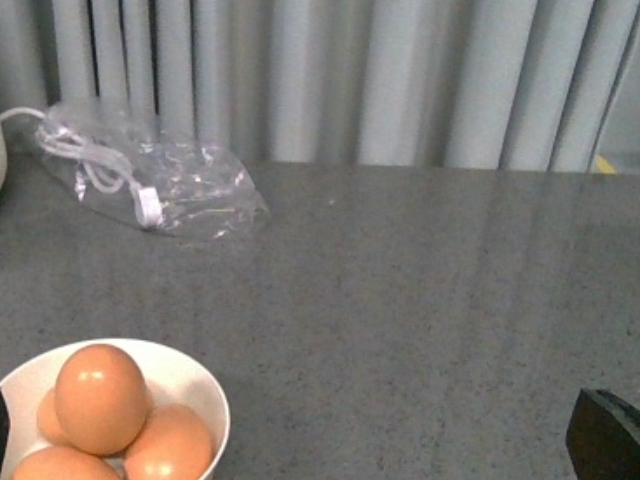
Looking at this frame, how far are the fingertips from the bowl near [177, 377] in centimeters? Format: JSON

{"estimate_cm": 27.2}

